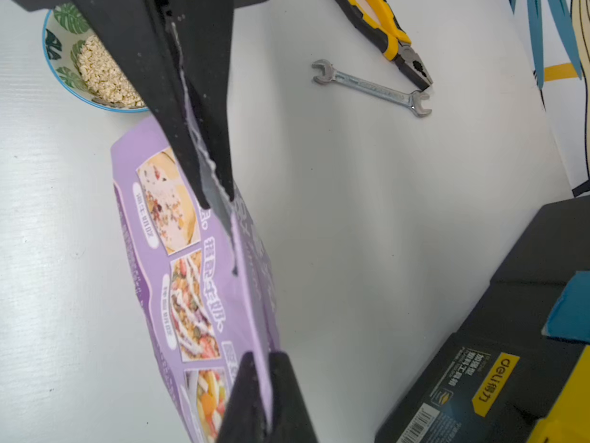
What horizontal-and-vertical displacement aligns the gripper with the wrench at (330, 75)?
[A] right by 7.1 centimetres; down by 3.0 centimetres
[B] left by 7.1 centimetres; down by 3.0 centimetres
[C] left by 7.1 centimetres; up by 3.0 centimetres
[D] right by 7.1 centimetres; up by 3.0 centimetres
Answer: [D]
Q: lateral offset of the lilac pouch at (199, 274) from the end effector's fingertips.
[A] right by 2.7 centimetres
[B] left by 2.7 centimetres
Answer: [B]
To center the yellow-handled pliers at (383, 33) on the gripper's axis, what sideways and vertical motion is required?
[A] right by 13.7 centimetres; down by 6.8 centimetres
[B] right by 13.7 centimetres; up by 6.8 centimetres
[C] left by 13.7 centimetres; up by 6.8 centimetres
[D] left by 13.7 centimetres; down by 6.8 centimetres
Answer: [B]
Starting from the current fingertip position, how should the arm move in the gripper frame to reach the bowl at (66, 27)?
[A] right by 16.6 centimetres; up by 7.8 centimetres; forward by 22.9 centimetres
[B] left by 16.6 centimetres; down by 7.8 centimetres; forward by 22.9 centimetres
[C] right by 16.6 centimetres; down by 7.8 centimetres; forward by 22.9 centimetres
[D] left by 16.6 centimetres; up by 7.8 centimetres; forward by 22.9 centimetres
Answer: [D]
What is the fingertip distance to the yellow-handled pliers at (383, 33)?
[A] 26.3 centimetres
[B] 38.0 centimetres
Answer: [B]
